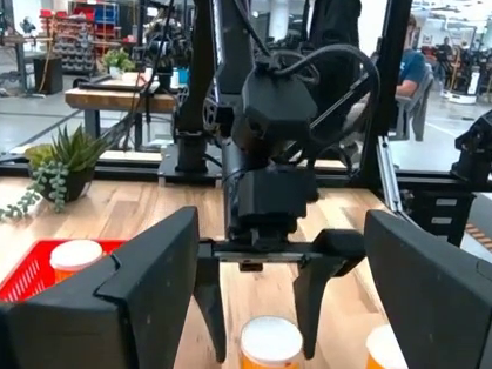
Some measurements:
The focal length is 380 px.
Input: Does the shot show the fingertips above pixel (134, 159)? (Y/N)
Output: N
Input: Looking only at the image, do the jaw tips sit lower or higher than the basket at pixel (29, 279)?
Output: higher
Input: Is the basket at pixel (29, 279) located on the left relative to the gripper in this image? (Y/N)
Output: Y
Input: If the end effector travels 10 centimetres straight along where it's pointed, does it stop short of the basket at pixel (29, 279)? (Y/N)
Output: Y
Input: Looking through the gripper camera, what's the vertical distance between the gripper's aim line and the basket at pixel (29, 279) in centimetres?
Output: 17.0 centimetres down
